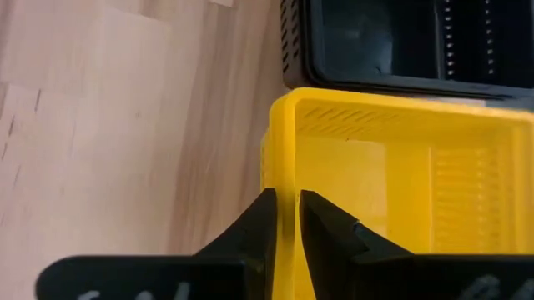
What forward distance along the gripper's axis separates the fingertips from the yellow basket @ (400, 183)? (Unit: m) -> 0.083 meters
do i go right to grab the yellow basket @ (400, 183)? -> yes
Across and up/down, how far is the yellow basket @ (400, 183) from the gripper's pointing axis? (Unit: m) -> right by 0.089 meters, down by 0.037 meters
